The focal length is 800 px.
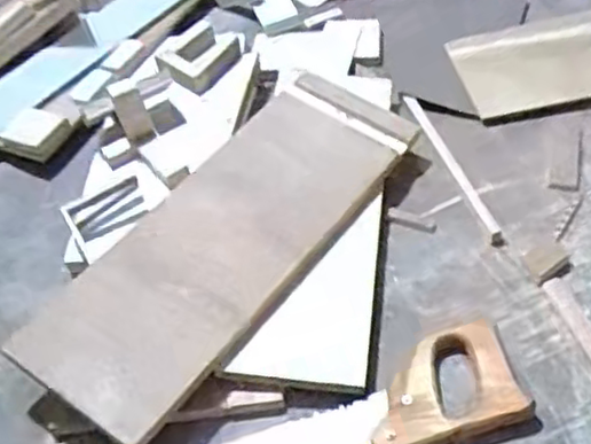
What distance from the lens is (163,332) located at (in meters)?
0.711

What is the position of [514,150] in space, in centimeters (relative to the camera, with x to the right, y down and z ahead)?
(24.2, -7.9, 88.0)

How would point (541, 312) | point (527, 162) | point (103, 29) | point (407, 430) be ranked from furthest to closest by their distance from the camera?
point (103, 29)
point (527, 162)
point (541, 312)
point (407, 430)

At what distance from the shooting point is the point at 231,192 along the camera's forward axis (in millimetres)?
806

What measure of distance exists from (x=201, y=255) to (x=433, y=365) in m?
0.236

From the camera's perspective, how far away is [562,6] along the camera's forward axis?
100.7 centimetres

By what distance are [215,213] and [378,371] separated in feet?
0.712

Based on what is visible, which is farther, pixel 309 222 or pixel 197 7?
pixel 197 7

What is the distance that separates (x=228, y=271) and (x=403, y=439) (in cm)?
21.8

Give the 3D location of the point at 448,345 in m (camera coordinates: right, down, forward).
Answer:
(0.140, 0.113, 0.730)

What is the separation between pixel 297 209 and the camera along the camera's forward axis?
795 millimetres

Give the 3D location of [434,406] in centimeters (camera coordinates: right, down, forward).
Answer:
(11.9, 15.8, 68.3)

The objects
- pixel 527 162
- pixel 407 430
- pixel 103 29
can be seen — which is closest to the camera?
pixel 407 430

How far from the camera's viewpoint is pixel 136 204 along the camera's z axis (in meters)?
0.860

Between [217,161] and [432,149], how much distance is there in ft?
0.779

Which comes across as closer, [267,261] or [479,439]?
[479,439]

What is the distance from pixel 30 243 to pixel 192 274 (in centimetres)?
22.7

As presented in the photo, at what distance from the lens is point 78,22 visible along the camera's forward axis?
3.395 ft

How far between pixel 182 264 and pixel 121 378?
0.394ft

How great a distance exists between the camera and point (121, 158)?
2.948ft

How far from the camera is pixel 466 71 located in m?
0.964

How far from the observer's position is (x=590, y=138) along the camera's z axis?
0.880 meters

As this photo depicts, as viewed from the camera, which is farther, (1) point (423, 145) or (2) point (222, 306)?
(1) point (423, 145)
